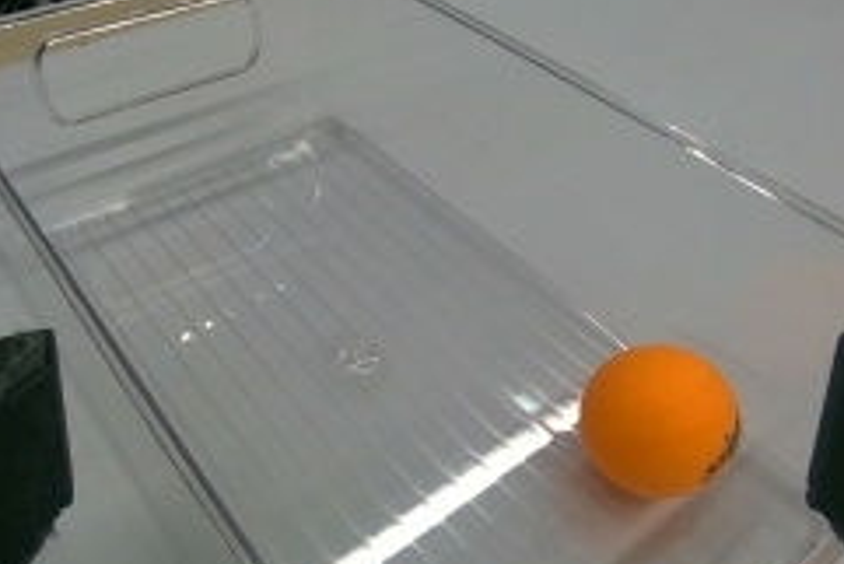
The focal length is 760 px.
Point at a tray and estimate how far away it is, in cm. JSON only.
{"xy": [155, 54], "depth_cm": 39.7}
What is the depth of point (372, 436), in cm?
23.1
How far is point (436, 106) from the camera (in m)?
0.369
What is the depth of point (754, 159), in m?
0.347
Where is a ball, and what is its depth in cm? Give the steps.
Location: (663, 418)
Endpoints: (604, 366), (713, 475)
Apparent size = sqrt((713 - 604)**2 + (475 - 366)**2) = 154 px
Real size ~ 3.8 cm
Distance from the camera = focal length * real size / apparent size = 760 * 3.8 / 154 = 18.8 cm
